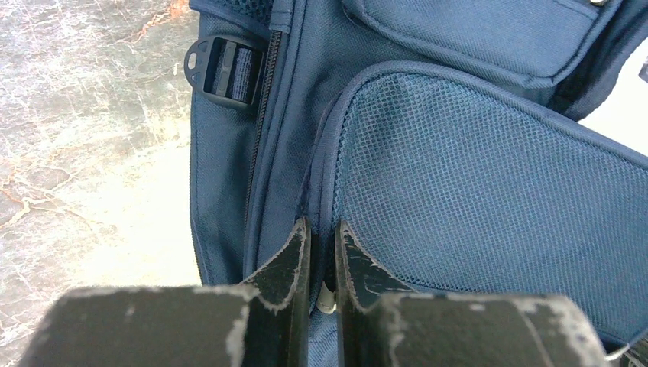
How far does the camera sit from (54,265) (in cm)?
21.1

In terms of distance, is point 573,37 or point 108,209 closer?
point 573,37

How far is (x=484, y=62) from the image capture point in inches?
6.39

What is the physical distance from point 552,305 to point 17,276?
28.4 centimetres

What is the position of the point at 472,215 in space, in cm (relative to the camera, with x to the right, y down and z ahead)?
(6.9, 1.5, 15.9)

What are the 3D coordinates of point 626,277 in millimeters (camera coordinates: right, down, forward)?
(171, 53, 188)

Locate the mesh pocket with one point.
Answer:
(489, 177)

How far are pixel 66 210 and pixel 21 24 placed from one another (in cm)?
10.7

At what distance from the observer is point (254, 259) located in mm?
161

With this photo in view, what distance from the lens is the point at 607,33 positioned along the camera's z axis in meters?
0.182

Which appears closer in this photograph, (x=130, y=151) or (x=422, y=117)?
(x=422, y=117)

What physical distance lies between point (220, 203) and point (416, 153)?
11.1 centimetres

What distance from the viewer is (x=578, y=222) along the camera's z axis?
0.173 metres

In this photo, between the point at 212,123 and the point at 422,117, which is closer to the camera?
the point at 422,117

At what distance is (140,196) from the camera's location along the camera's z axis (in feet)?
0.708

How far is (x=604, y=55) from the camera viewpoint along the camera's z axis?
18.4 cm

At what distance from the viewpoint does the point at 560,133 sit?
15.7cm

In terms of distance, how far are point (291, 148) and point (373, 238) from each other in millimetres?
55
